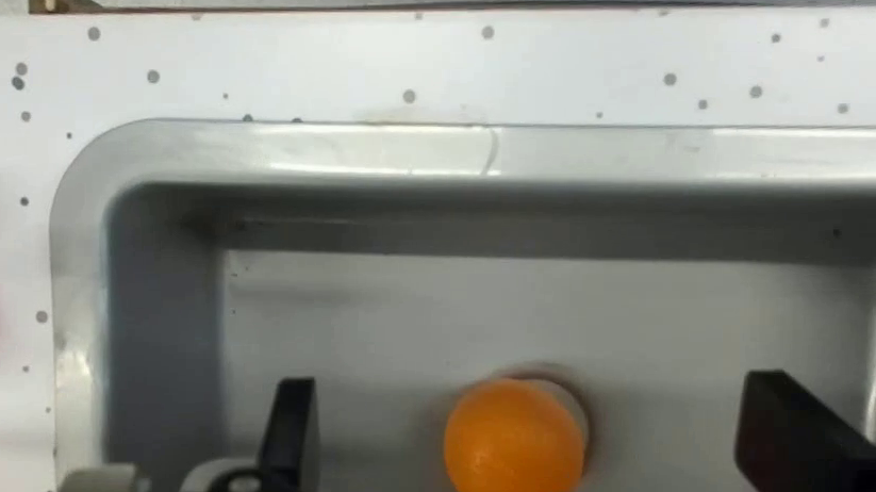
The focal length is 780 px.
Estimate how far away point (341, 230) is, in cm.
25.8
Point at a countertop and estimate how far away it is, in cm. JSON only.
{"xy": [314, 70], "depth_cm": 19.0}
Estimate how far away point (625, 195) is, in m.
0.193
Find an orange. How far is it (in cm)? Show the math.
Position in the image: (513, 454)
Endpoints: (444, 446), (588, 452)
Size in the image = sqrt((588 - 444)**2 + (452 - 446)**2) = 144 px
Physical size ~ 3.9 cm
Distance = focal length * physical size / size in the image = 780 * 3.9 / 144 = 21.1 cm
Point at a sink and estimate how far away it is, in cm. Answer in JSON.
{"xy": [379, 158], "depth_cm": 19.0}
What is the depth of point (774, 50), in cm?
17.6
